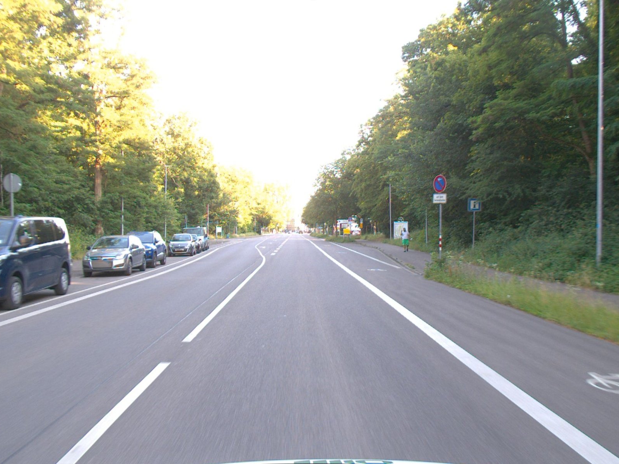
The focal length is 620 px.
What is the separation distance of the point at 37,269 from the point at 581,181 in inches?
835

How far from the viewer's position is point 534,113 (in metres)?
27.1

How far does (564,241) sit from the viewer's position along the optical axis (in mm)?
22822

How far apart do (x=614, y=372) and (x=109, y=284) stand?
16.4 m

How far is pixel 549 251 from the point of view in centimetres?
2248

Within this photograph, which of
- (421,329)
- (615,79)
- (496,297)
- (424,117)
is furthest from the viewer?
(424,117)

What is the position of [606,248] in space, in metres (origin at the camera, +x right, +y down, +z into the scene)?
(9.33, 0.51, 19.65)

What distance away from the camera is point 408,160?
3724 centimetres

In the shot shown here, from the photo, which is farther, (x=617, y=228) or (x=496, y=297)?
(x=617, y=228)

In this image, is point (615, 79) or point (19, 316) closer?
point (19, 316)

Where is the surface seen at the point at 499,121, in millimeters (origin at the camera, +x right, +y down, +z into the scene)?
(8492, -4724, 27934)

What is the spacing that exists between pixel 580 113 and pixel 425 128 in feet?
46.3

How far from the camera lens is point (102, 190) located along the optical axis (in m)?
45.3

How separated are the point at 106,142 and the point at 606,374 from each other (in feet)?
153

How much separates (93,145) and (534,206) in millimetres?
32951

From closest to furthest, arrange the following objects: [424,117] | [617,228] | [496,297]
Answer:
1. [496,297]
2. [617,228]
3. [424,117]

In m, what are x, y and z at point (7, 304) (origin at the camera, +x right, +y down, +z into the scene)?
(-6.25, 1.43, 12.94)

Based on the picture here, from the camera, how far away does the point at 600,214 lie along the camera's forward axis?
2286cm

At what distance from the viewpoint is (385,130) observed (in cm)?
6997

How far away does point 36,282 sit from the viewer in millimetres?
14178

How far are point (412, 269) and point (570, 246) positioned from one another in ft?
24.3

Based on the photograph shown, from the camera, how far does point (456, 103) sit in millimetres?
33142
